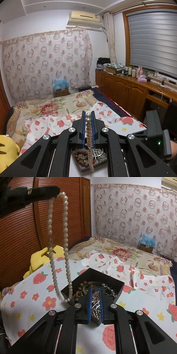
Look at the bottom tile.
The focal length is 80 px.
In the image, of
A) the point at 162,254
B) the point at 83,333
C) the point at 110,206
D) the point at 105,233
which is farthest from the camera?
the point at 105,233

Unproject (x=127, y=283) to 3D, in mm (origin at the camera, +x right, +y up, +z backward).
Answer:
(299, -137, -589)

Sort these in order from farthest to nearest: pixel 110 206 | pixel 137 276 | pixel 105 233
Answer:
pixel 105 233 → pixel 110 206 → pixel 137 276

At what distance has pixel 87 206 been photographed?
1714 millimetres

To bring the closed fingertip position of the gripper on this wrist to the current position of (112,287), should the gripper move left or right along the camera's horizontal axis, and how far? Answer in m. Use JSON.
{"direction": "right", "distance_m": 0.060}

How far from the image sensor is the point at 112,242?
1290mm

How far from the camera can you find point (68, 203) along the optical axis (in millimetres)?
878

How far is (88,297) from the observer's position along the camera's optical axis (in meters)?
0.095

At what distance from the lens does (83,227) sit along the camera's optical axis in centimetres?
126.1

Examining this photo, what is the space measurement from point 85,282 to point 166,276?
81.6cm

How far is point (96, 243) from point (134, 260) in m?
0.612

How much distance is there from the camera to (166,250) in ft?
3.977

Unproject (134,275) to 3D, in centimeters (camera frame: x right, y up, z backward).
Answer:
(35.0, -7.2, -57.8)

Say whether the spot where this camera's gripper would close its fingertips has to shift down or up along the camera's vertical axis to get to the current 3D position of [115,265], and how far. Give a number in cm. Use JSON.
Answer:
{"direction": "up", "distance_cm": 3.9}

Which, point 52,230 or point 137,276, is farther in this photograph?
point 52,230

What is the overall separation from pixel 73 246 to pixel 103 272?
2.124 feet

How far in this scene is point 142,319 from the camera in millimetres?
49

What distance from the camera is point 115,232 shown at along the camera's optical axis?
191.1cm

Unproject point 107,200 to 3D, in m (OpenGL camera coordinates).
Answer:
(0.409, 1.595, -1.548)

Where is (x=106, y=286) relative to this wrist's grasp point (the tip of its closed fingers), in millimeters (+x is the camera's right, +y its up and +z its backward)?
(43, -23, -124)

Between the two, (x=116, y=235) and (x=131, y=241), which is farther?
(x=116, y=235)

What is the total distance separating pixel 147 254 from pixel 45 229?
4.464 feet

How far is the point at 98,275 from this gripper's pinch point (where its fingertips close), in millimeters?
144

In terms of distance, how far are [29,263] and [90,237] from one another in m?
1.020

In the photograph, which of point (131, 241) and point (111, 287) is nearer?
point (111, 287)

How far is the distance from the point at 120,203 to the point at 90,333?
215.2cm

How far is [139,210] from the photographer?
1254 mm
